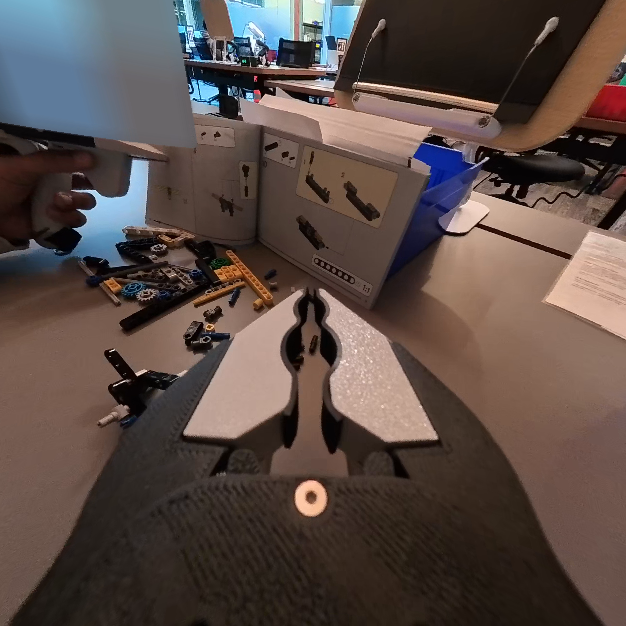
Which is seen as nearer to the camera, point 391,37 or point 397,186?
point 397,186

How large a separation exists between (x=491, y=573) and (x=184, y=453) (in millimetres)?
61

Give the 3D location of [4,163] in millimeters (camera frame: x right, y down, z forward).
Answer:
(-265, -128, 229)

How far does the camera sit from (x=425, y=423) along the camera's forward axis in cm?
6.7

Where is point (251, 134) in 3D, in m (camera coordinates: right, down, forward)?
(-0.064, -0.186, 0.281)

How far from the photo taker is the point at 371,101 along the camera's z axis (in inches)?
14.92

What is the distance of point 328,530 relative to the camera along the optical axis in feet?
0.150

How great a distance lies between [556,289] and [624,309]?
0.065m

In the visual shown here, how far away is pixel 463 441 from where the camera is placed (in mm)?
63

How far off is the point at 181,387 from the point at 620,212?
7.173 feet

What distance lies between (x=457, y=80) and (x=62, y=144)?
0.430 m

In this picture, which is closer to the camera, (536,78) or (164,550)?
(164,550)

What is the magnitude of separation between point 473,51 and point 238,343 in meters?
0.432

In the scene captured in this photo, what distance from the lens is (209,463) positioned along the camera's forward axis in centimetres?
5.9

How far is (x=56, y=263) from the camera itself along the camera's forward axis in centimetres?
29.2

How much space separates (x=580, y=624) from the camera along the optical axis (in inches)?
1.56

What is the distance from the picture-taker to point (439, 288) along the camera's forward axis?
1.002ft

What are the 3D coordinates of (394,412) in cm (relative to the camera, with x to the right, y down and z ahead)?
(2.1, 2.6, 7.0)

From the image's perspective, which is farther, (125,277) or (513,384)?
(125,277)

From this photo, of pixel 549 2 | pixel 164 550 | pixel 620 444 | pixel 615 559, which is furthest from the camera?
pixel 549 2

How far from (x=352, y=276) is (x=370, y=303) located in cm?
3.2

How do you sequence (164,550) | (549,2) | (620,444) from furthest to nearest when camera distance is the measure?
1. (549,2)
2. (620,444)
3. (164,550)

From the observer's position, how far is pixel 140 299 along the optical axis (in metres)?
0.251
